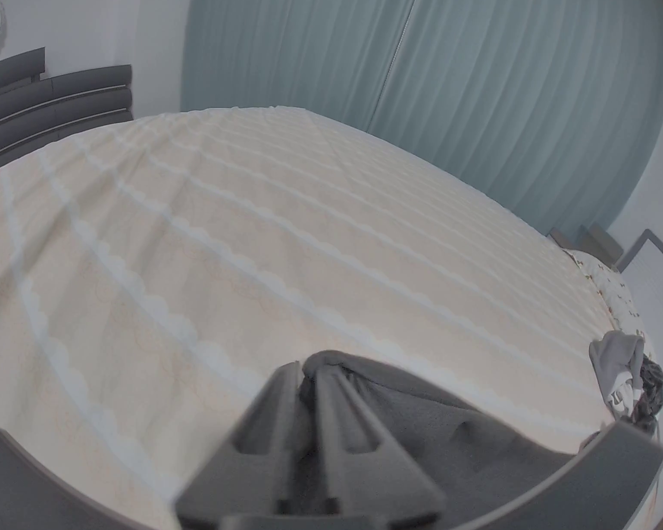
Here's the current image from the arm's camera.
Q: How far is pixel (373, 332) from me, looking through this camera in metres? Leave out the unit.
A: 0.183
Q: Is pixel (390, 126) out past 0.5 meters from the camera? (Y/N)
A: Y
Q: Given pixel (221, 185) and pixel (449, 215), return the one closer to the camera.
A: pixel (221, 185)
